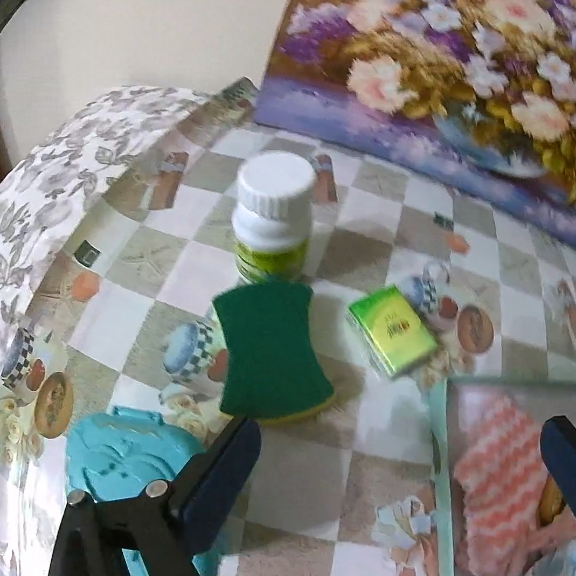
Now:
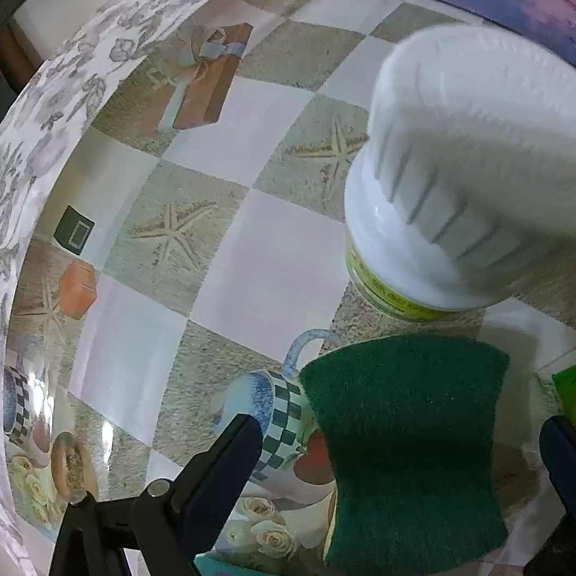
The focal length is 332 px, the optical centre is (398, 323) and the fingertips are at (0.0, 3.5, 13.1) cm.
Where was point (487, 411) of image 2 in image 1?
[305, 314]
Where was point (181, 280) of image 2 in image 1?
[152, 281]
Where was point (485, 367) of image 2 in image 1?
[301, 293]
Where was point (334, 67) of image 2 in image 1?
[232, 180]
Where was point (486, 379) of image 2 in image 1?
[301, 299]
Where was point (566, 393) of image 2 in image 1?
[358, 313]
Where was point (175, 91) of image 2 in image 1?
[148, 188]
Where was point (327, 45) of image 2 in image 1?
[228, 167]
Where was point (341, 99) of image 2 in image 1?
[235, 197]
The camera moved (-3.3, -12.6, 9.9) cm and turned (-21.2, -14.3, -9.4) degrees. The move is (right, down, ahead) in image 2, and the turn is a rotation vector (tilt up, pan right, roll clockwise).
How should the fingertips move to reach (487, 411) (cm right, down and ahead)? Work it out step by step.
Match in image 1: (305, 314)
Lens distortion: small
Without the rotation = (305, 314) rotated by (21.2, 14.3, 9.4) degrees = (400, 177)
Disparity in y = 177 - 411 = -234 px
Pixels from centre = 177 - 323 = -146 px
Depth = (focal length · move down - pixels from centre · move ahead) / disparity = (332 · (-12.6) - (-146) · 9.9) / (-234) = (-4183.2 - (-1445.4)) / (-234) = -2737.8 / (-234) = 11.7 cm
Right of the camera ≈ 3.3 cm
Down from the camera ≈ 3.3 cm
Offset = (right, down, depth) - fingertips = (3.3, 3.3, 11.7) - (0.0, 3.5, 13.1) = (3.3, -0.2, -1.4) cm
Between the fingers? maybe
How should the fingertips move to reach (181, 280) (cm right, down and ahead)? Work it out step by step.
Match in image 1: (152, 281)
Lens distortion: too large to triangulate
Estimated depth ≈ 12.5 cm
Right of the camera ≈ -9.8 cm
Down from the camera ≈ -1.9 cm
Offset = (right, down, depth) - fingertips = (-9.8, -1.9, 12.5) - (0.0, 3.5, 13.1) = (-9.8, -5.4, -0.6) cm
Between the fingers? no
